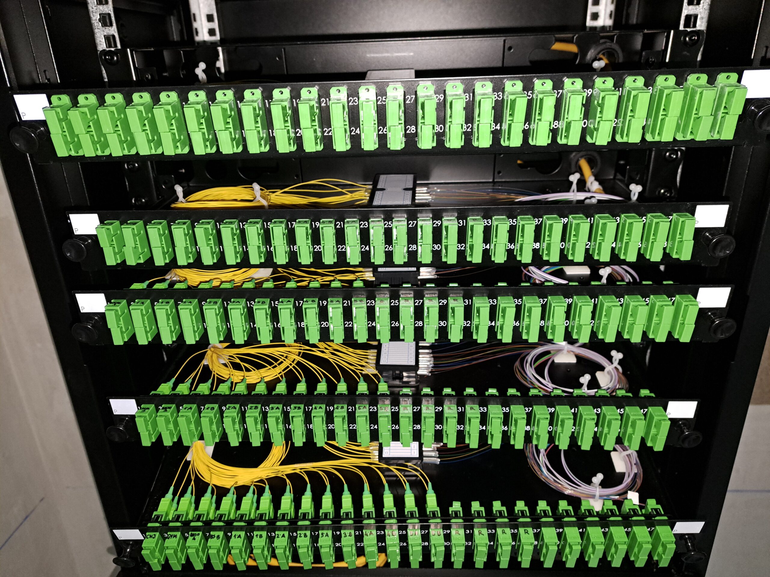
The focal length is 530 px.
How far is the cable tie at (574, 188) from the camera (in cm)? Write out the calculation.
Opposite edges: (575, 172), (573, 200)
True size ≈ 2.4 cm
Apparent size = √((575 − 573)² + (200 − 172)²) = 28 px
Depth = focal length × true size ÷ apparent size = 530 × 2.4 ÷ 28 = 45.4 cm
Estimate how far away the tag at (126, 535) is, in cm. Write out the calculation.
Opposite edges: (114, 534), (142, 534)
True size ≈ 2.1 cm
Apparent size = 142 − 114 = 28 px
Depth = focal length × true size ÷ apparent size = 530 × 2.1 ÷ 28 = 39.8 cm
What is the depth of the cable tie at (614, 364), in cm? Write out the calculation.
Opposite edges: (620, 352), (612, 376)
True size ≈ 2.2 cm
Apparent size = √((620 − 612)² + (376 − 352)²) = 25 px
Depth = focal length × true size ÷ apparent size = 530 × 2.2 ÷ 25 = 46.6 cm
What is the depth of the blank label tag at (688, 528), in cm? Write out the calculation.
Opposite edges: (673, 527), (702, 527)
True size ≈ 2.1 cm
Apparent size = 702 − 673 = 29 px
Depth = focal length × true size ÷ apparent size = 530 × 2.1 ÷ 29 = 38.4 cm
